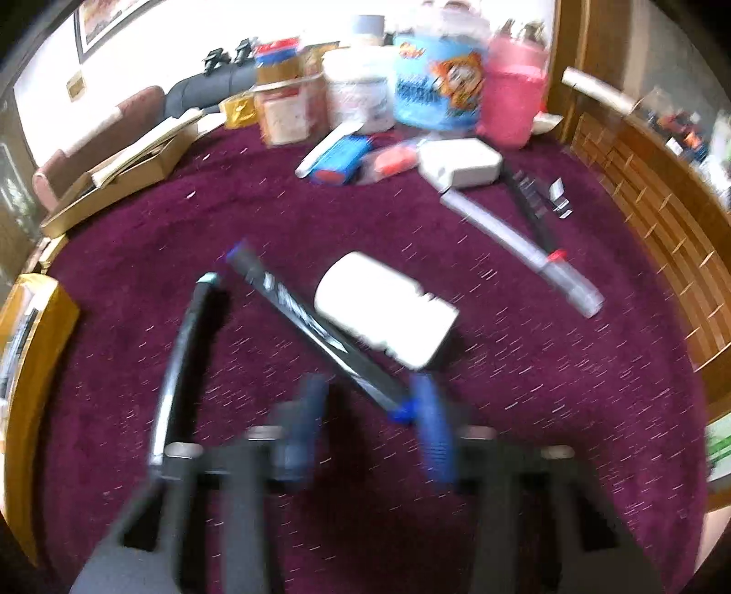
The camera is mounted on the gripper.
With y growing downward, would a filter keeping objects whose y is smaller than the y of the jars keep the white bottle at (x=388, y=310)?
no
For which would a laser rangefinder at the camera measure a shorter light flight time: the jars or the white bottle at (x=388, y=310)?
the white bottle
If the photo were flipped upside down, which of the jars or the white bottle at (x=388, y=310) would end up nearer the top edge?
the white bottle
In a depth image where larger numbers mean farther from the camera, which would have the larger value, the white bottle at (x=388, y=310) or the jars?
the jars
